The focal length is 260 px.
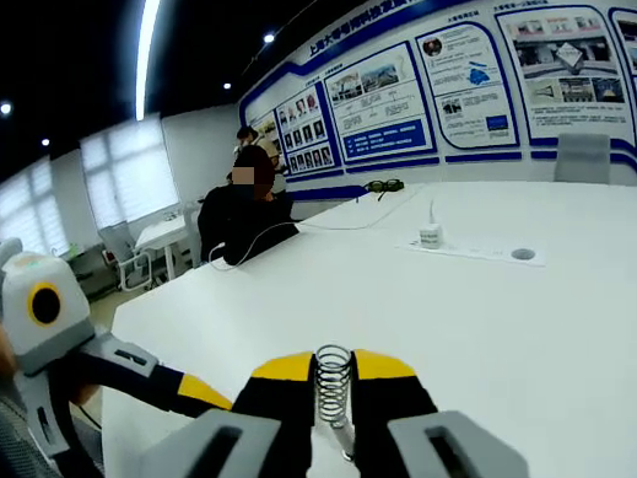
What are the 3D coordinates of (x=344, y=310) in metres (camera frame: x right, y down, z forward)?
(0.034, 0.095, 0.335)

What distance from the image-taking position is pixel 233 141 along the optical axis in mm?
4549

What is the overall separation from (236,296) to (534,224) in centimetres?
60.4

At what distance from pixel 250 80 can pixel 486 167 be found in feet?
12.855

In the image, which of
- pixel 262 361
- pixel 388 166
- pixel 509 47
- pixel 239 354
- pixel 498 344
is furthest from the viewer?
pixel 388 166

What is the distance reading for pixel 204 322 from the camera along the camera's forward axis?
38.6cm

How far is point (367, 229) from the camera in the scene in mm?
632

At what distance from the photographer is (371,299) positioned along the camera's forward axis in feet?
1.129

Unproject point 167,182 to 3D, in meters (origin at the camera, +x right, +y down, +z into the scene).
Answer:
(-2.663, -0.958, 3.900)

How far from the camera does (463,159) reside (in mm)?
1848

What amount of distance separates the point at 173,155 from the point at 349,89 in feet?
10.767

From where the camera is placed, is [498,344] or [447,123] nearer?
[498,344]

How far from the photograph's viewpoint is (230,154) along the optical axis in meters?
4.536

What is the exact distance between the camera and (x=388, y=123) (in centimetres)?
226.8

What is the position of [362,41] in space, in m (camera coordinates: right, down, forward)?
(0.410, -1.972, 1.997)

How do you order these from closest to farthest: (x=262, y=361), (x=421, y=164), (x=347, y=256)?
(x=262, y=361) → (x=347, y=256) → (x=421, y=164)

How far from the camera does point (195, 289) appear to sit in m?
0.535

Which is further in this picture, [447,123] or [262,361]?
[447,123]

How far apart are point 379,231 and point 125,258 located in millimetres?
2190

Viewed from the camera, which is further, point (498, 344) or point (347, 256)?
point (347, 256)

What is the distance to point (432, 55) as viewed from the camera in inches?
62.66

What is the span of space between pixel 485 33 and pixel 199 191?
465.5 centimetres

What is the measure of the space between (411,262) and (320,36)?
3067 millimetres
